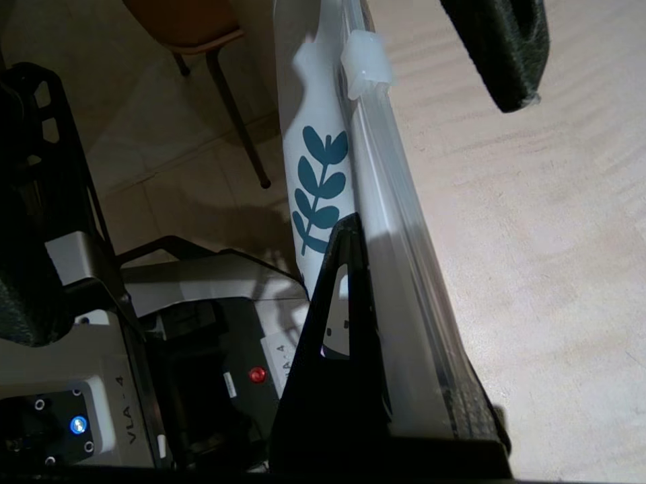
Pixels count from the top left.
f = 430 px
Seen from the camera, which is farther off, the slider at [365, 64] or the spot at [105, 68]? The spot at [105, 68]
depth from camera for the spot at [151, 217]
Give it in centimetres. 108.2cm
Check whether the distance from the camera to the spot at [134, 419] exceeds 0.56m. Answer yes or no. No
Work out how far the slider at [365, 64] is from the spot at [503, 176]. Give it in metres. 0.162m
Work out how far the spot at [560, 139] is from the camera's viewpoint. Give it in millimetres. 216mm
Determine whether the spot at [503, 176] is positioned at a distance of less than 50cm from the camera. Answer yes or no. Yes
